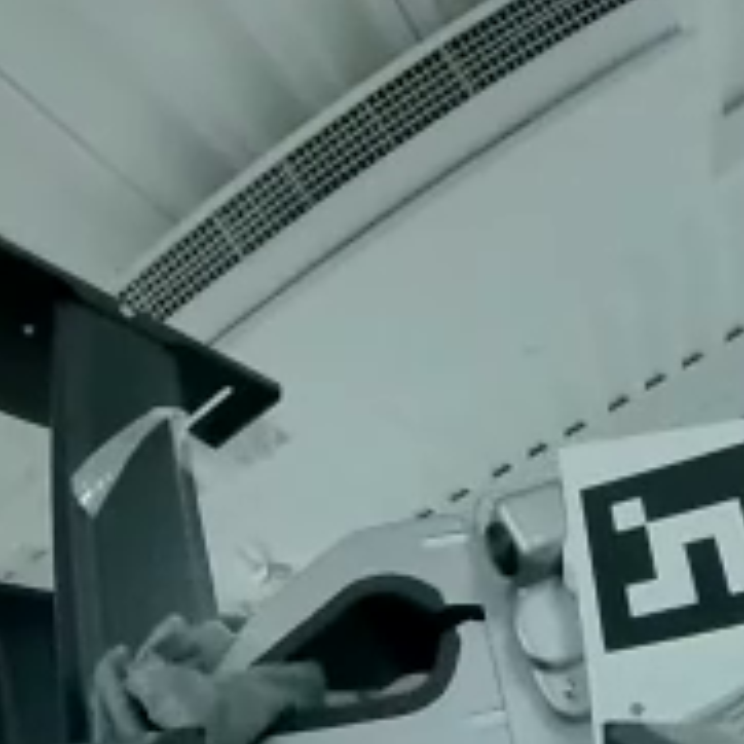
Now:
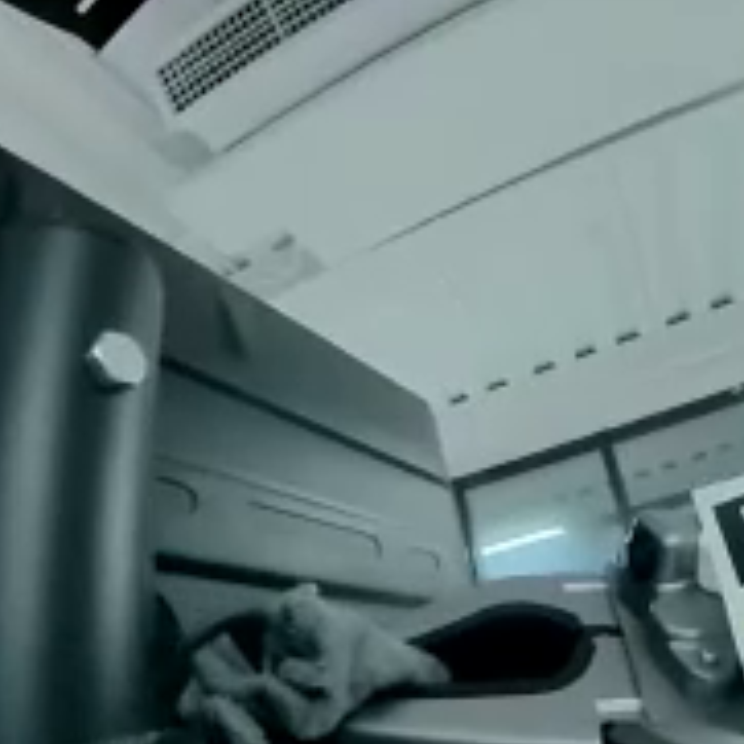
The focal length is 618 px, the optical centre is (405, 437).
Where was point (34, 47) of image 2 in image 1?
out of view
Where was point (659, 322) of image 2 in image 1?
[602, 411]
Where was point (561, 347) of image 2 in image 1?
[515, 450]
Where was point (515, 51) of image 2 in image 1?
[455, 232]
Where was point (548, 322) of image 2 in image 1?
[502, 433]
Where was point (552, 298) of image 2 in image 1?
[501, 413]
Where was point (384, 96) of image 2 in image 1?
[339, 291]
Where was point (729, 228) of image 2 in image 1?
[653, 319]
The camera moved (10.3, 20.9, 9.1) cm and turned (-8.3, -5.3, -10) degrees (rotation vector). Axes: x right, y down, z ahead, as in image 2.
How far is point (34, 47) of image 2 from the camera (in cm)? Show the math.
Match in image 1: out of view, so can't triangulate
Depth by eye ≈ 126.1 cm
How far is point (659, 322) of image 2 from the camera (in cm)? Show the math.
Match in image 1: (602, 411)
Lens distortion: too large to triangulate
Depth by eye ≈ 311.4 cm
